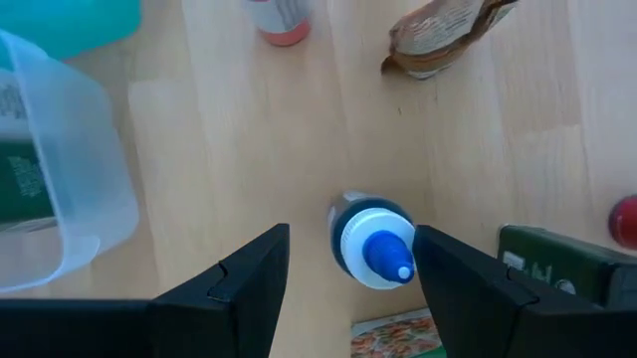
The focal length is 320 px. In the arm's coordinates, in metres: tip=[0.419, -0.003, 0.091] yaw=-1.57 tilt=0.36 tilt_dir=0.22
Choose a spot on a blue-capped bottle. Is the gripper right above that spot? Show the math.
Blue-capped bottle: at (372, 230)
Going straight down, the gripper lands at: (351, 238)
Offset right in the picture ≈ 0.007 m
Offset up in the picture ≈ 0.002 m
Picture right, in the arm's axes = (cos(yaw), sin(yaw)) = (cos(-1.57), sin(-1.57)) = (0.001, -1.000)
Picture up, in the arm's axes = (-sin(yaw), cos(yaw)) = (1.000, 0.001)
Move = offset right * picture right + offset up * picture up = 0.007 * (0.001, -1.000) + 0.002 * (1.000, 0.001) = (0.002, -0.007) m
New position = tip + move = (0.419, -0.003) + (0.002, -0.007) = (0.421, -0.010) m
Distance to move = sqrt(0.002^2 + (-0.007)^2) = 0.007 m
Lined up (within 0.02 m)? 0.007 < 0.02, so yes
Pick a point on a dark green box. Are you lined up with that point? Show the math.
Dark green box: at (589, 269)
Going straight down, the gripper lands at: (351, 238)
Offset right in the picture ≈ 0.095 m
Offset up in the picture ≈ -0.017 m
Picture right, in the arm's axes = (cos(yaw), sin(yaw)) = (cos(-1.57), sin(-1.57)) = (0.001, -1.000)
Picture up, in the arm's axes = (-sin(yaw), cos(yaw)) = (1.000, 0.001)
Move = offset right * picture right + offset up * picture up = 0.095 * (0.001, -1.000) + (-0.017) * (1.000, 0.001) = (-0.017, -0.095) m
New position = tip + move = (0.419, -0.003) + (-0.017, -0.095) = (0.402, -0.098) m
Distance to move = sqrt((-0.017)^2 + (-0.095)^2) = 0.097 m
Lined up (within 0.02 m)? 0.097 >= 0.02, so no
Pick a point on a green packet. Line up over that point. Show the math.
Green packet: at (25, 203)
Going straight down, the gripper lands at: (351, 238)
Offset right in the picture ≈ -0.150 m
Offset up in the picture ≈ 0.010 m
Picture right, in the arm's axes = (cos(yaw), sin(yaw)) = (cos(-1.57), sin(-1.57)) = (0.001, -1.000)
Picture up, in the arm's axes = (-sin(yaw), cos(yaw)) = (1.000, 0.001)
Move = offset right * picture right + offset up * picture up = -0.150 * (0.001, -1.000) + 0.010 * (1.000, 0.001) = (0.010, 0.150) m
New position = tip + move = (0.419, -0.003) + (0.010, 0.150) = (0.429, 0.147) m
Distance to move = sqrt(0.010^2 + 0.150^2) = 0.150 m
Lined up before the move (within 0.02 m)? 0.150 >= 0.02, so no
